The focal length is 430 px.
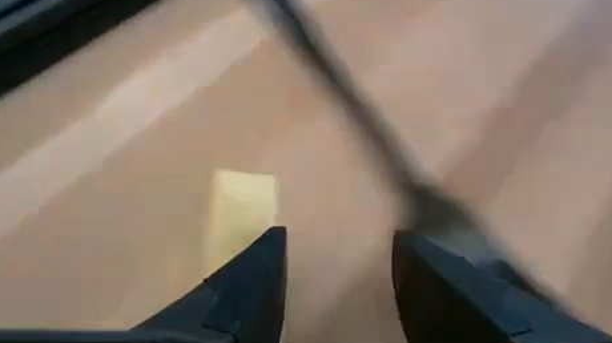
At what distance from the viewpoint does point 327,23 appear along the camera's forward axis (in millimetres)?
181

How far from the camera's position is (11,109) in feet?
0.51

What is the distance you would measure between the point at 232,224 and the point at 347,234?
1.35 inches

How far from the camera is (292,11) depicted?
0.19 meters

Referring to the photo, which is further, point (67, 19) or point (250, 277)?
point (67, 19)

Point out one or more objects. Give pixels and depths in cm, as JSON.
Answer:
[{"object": "black utensil", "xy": [333, 71], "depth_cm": 16.6}]

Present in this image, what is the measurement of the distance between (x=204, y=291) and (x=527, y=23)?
0.573ft

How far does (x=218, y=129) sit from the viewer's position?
0.15m

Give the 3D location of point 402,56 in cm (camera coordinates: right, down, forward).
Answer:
(3.8, -4.5, 17.0)

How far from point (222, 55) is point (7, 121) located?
3.21 inches

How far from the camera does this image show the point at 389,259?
12.3cm

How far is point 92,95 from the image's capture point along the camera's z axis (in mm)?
159

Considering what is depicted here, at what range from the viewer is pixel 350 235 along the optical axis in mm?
127

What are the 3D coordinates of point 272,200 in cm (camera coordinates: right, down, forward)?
(-1.1, 0.9, 13.4)

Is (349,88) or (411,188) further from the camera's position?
(349,88)

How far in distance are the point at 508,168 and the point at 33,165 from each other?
157 millimetres

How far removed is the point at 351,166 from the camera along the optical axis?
0.14m

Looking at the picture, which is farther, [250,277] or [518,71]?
[518,71]
